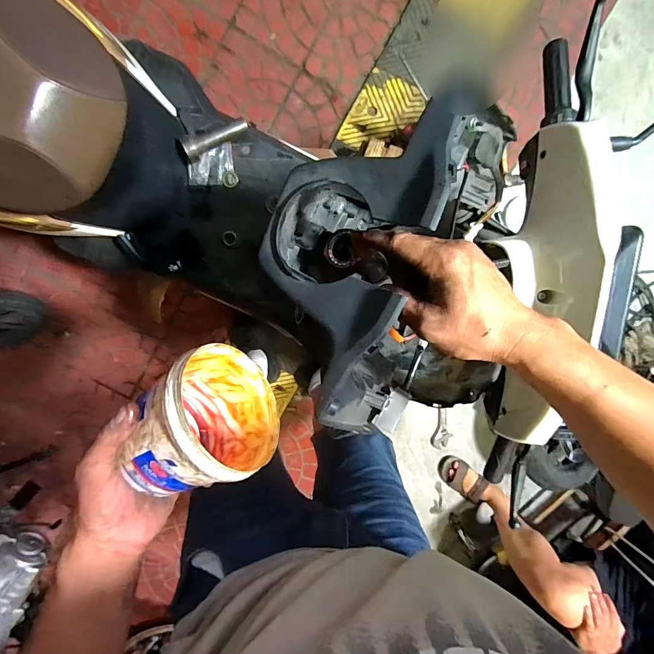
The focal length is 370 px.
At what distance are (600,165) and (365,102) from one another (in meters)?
0.855

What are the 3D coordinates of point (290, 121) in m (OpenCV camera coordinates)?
(-0.121, -0.658, 1.159)

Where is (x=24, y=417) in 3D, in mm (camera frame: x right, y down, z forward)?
(-1132, 338, 1329)

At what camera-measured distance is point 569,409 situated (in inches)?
11.26

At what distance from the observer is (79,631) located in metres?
0.291

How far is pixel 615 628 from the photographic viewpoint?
0.969 meters

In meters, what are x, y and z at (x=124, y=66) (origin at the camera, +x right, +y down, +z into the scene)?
(-0.365, -0.469, 0.639)

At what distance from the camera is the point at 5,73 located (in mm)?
536

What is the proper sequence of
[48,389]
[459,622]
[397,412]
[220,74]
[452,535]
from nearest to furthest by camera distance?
[459,622] → [397,412] → [220,74] → [48,389] → [452,535]

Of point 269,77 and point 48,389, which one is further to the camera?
point 48,389

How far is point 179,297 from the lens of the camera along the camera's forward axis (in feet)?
3.986

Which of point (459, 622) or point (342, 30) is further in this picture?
point (342, 30)

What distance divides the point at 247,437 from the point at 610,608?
1.188 m

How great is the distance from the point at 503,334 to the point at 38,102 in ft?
2.031

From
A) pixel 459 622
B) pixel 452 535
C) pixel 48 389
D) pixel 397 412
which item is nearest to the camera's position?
pixel 459 622

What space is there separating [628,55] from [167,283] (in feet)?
5.274

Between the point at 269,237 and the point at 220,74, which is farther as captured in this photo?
the point at 220,74

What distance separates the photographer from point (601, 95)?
1.205m

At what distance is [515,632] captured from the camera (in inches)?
11.03

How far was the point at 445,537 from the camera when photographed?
1.457 metres

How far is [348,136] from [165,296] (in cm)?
77.6

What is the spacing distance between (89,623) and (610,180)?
1765 millimetres

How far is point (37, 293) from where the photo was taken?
1.261m
